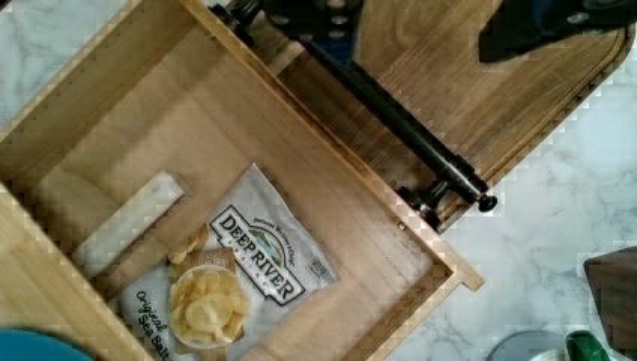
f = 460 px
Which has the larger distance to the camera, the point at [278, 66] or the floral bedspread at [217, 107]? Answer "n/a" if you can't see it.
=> n/a
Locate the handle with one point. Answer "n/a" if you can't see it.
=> [406, 136]
